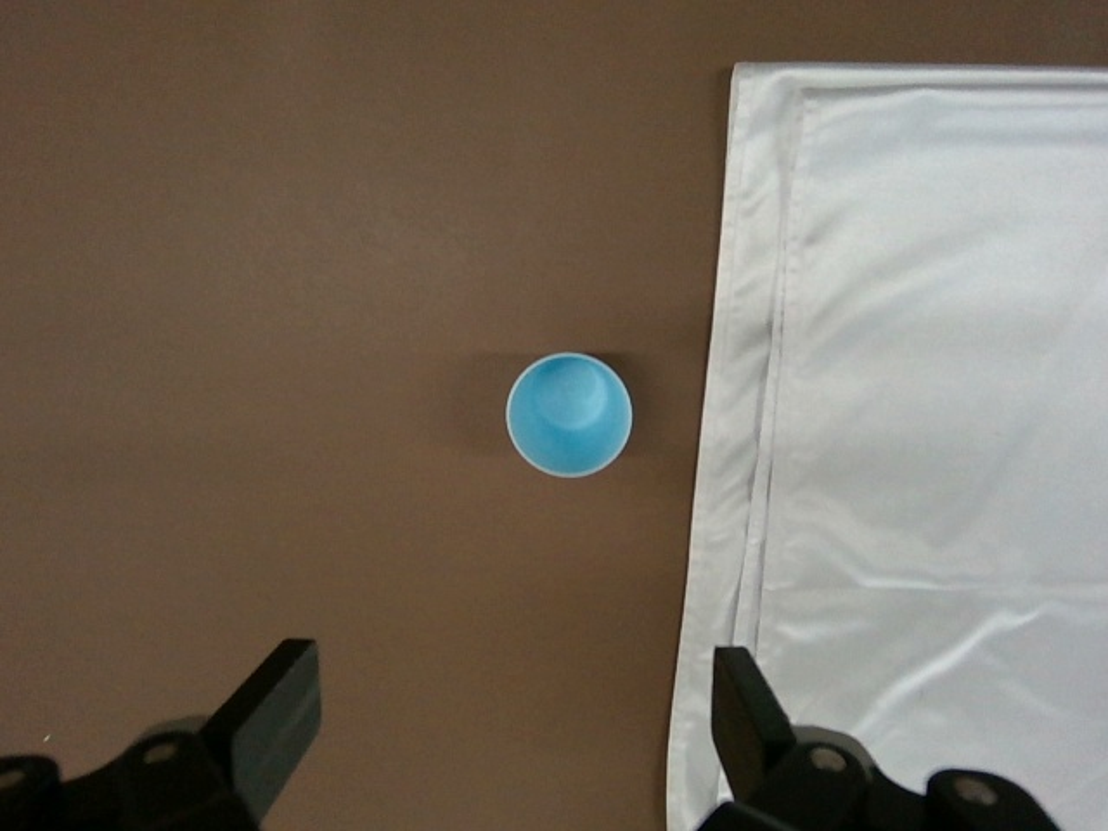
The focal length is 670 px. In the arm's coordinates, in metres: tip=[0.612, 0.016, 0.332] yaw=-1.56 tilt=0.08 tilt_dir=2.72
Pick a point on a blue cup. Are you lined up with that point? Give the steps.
Blue cup: pixel (568, 412)
Where the gripper would land: (560, 438)
Offset right in the picture ≈ 0.005 m
Offset up in the picture ≈ 0.016 m
Picture right, in the arm's axes = (cos(yaw), sin(yaw)) = (cos(-1.56), sin(-1.56)) = (0.011, -1.000)
Picture up, in the arm's axes = (-sin(yaw), cos(yaw)) = (1.000, 0.011)
Move = offset right × picture right + offset up × picture up = 0.005 × (0.011, -1.000) + 0.016 × (1.000, 0.011) = (0.016, -0.005) m
Target = tip + move = (0.612, 0.016) + (0.016, -0.005) = (0.628, 0.011) m
Length of the move = √(0.016² + (-0.005)²) = 0.017 m
Lined up (within 0.02 m)? 0.017 < 0.02, so yes
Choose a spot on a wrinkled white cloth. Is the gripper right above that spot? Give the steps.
Wrinkled white cloth: pixel (935, 433)
Where the gripper would land: (560, 438)
Offset right in the picture ≈ 0.273 m
Offset up in the picture ≈ -0.003 m
Picture right, in the arm's axes = (cos(yaw), sin(yaw)) = (cos(-1.56), sin(-1.56)) = (0.011, -1.000)
Picture up, in the arm's axes = (-sin(yaw), cos(yaw)) = (1.000, 0.011)
Move = offset right × picture right + offset up × picture up = 0.273 × (0.011, -1.000) + (-0.003) × (1.000, 0.011) = (0.000, -0.273) m
Target = tip + move = (0.612, 0.016) + (0.000, -0.273) = (0.612, -0.257) m
Length of the move = √(0.000² + (-0.273)²) = 0.273 m
Lined up (within 0.02 m)? 0.273 ≥ 0.02, so no
